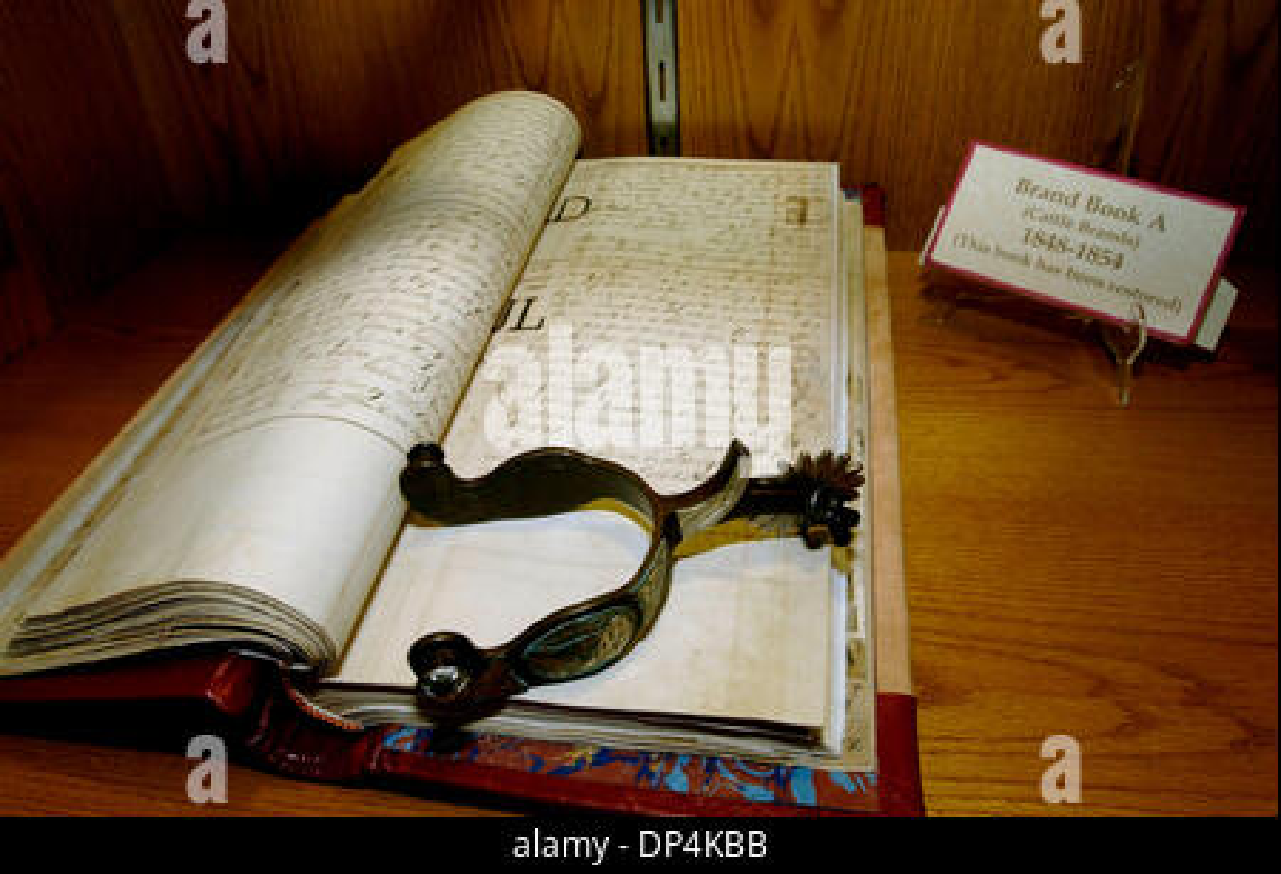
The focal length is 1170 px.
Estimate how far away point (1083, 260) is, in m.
0.558
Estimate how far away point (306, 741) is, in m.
0.411
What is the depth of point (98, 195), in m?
0.669
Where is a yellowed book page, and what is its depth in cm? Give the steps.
Position in the image: (659, 399)
Edges: (573, 701), (727, 166)
Apparent span = sqrt((727 - 573)^2 + (701 - 166)^2) = 557 px
Actual span: about 24.0 cm
Distance = focal length * actual span / apparent span = 1170 * 24.0 / 557 = 50.4 cm
